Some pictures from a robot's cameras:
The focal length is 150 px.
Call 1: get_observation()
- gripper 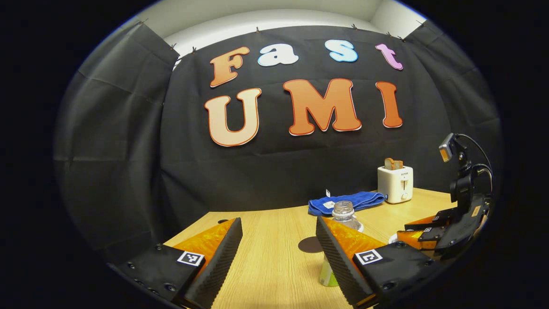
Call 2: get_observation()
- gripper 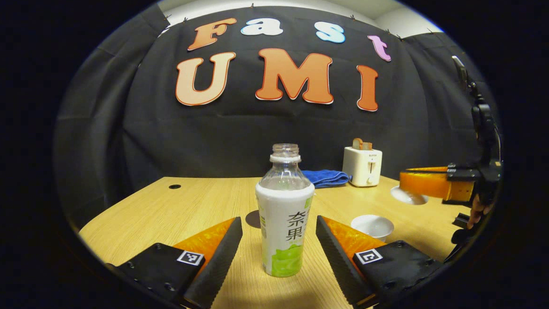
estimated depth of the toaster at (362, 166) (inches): 20.4
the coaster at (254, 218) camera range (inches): 13.4
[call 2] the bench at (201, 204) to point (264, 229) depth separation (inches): 10.3
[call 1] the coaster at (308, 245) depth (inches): 13.6
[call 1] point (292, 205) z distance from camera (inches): 28.0
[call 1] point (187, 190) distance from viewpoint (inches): 28.1
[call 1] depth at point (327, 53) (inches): 26.1
